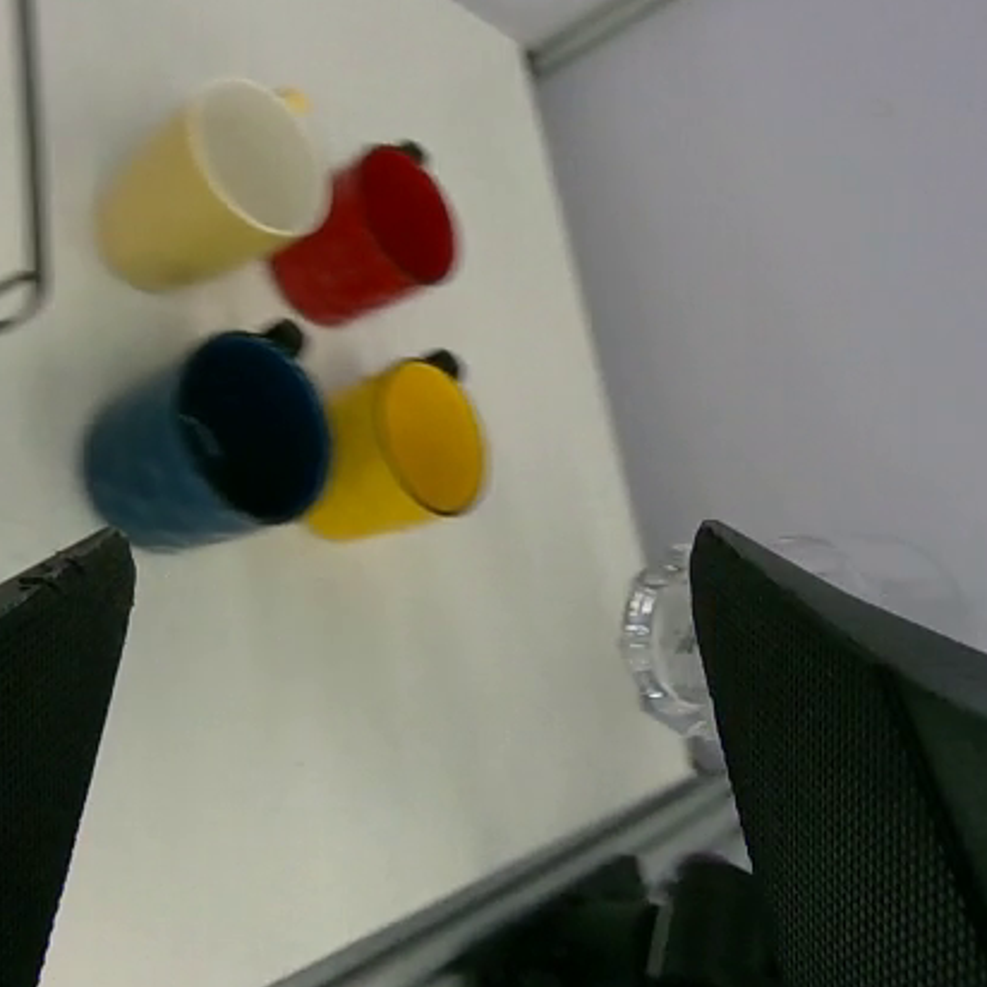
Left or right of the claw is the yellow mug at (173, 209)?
Should be left.

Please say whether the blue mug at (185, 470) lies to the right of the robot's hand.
no

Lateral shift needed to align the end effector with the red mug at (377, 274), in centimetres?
Maybe 1.8 centimetres left.

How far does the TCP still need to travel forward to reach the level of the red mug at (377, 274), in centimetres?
32.6 centimetres from the fingertips.

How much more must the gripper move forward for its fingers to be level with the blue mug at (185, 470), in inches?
Roughly 5.9 inches.

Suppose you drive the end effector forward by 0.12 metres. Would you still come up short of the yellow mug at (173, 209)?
yes

